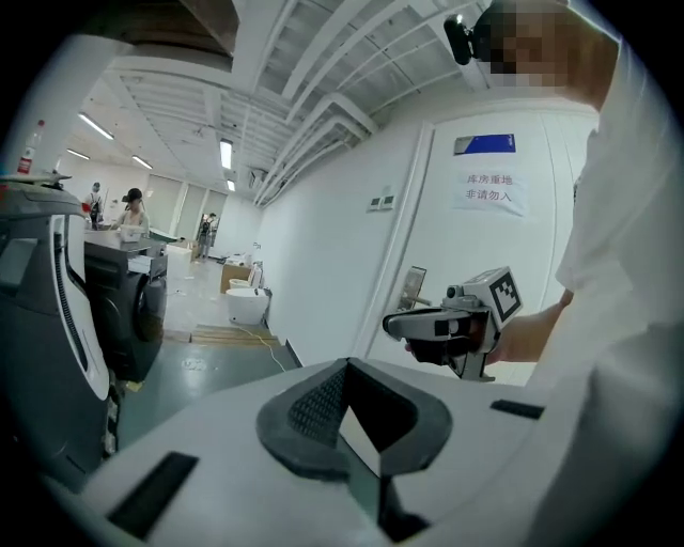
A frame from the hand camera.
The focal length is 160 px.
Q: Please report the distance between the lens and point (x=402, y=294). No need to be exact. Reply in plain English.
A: Close to 69 cm.
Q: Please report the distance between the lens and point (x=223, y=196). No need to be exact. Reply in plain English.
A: Close to 407 cm.
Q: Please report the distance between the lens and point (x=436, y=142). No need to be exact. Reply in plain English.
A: Close to 64 cm.
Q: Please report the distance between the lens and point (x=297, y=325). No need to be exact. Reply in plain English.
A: Close to 154 cm.
